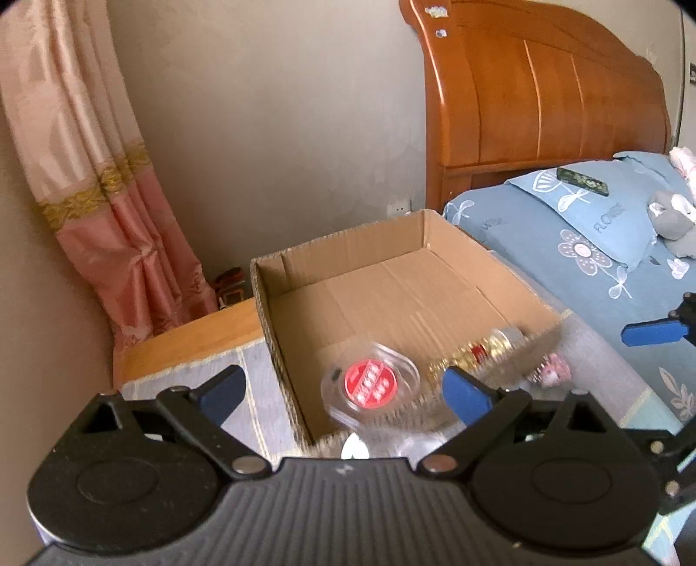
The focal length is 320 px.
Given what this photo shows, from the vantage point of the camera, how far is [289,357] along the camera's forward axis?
33.4 cm

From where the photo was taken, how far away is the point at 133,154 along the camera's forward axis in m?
0.49

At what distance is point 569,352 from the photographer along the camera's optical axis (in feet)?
1.00

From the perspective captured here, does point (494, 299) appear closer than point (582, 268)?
Yes

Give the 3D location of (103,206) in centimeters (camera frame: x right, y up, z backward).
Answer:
(-40.3, 14.4, -42.0)

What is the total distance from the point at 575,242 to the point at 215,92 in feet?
3.07

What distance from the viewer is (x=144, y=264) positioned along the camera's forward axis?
1.748 ft

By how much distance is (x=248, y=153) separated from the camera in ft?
2.52

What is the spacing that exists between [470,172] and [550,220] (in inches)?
9.70

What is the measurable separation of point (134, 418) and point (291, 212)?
893 millimetres

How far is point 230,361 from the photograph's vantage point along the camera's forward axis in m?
0.35

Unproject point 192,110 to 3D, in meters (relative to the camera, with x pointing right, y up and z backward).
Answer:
(-0.376, 0.449, -0.646)

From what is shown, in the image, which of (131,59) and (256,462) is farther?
(131,59)

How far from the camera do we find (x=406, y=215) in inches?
16.60

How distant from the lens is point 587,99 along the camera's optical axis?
74.5 cm

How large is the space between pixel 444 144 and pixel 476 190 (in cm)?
16.4

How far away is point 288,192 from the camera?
2.873ft

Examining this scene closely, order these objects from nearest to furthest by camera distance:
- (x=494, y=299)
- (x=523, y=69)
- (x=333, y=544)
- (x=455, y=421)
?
(x=333, y=544) < (x=455, y=421) < (x=494, y=299) < (x=523, y=69)

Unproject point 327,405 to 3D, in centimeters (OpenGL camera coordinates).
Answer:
(-1.3, -8.8, -24.5)

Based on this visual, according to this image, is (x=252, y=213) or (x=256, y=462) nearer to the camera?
(x=256, y=462)

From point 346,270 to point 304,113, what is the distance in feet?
1.80

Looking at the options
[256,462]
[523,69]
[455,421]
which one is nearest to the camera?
[256,462]

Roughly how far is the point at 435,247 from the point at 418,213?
0.05 meters
